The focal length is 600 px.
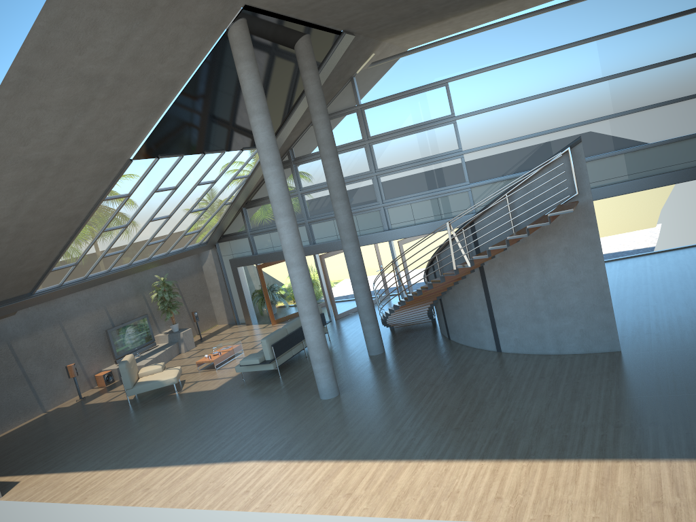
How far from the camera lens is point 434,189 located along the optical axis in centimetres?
1604

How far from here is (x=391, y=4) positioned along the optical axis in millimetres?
12380

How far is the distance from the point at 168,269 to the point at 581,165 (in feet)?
46.0

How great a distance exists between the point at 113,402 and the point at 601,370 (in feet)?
36.1

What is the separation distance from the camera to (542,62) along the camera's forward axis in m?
14.6

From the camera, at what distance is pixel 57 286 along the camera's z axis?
14613 millimetres

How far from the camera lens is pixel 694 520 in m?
5.60

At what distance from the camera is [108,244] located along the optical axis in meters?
14.6

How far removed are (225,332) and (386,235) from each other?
6.81 m

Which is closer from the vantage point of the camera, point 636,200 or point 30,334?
point 30,334

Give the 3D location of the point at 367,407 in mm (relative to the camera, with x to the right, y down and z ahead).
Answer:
(332, 2508, 10319)

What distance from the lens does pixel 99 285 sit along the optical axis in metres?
17.2

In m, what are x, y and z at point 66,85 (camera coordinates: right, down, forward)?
(-4.15, -2.59, 8.88)

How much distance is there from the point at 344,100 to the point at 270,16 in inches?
226

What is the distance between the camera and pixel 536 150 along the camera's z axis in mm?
15027

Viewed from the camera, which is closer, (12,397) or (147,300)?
(12,397)

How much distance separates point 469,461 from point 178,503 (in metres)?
4.09

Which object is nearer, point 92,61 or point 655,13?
point 92,61

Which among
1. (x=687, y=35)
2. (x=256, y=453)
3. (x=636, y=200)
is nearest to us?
(x=256, y=453)

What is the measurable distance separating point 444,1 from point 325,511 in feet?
35.2

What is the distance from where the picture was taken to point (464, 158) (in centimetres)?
1561

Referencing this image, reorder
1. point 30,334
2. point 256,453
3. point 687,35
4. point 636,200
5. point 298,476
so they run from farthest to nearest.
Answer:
1. point 636,200
2. point 30,334
3. point 687,35
4. point 256,453
5. point 298,476

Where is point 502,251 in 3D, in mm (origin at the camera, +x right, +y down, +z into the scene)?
(2702, -172, 10533)
